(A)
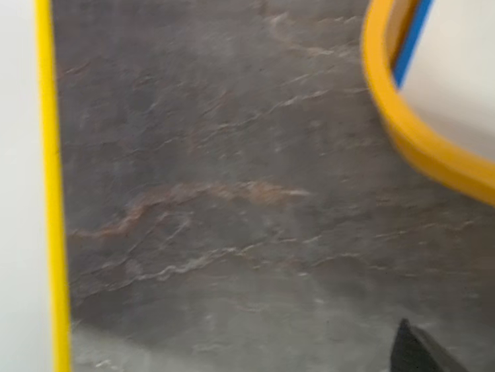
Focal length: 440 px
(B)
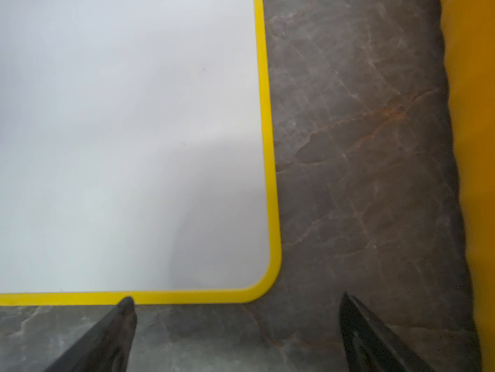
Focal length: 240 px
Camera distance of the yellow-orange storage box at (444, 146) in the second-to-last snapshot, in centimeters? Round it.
17 cm
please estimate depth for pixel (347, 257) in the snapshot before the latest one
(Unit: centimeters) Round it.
24 cm
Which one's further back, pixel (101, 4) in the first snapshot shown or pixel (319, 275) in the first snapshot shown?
pixel (101, 4) in the first snapshot shown
